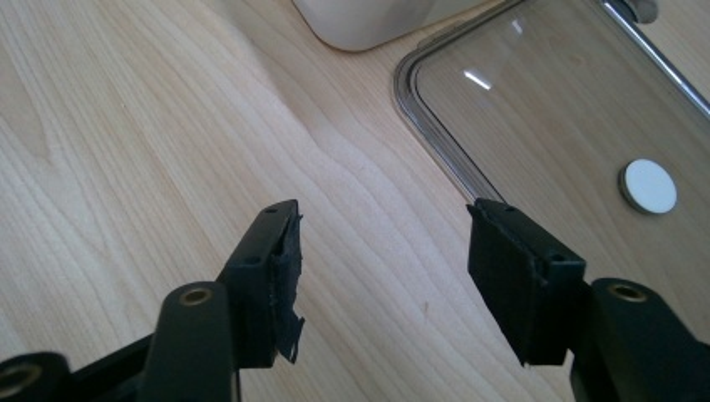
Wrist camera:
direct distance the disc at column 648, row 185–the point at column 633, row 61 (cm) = 10.2
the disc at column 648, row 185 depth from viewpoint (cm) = 22.2
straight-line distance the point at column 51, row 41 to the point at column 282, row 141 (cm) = 12.1
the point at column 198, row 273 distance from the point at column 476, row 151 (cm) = 15.9
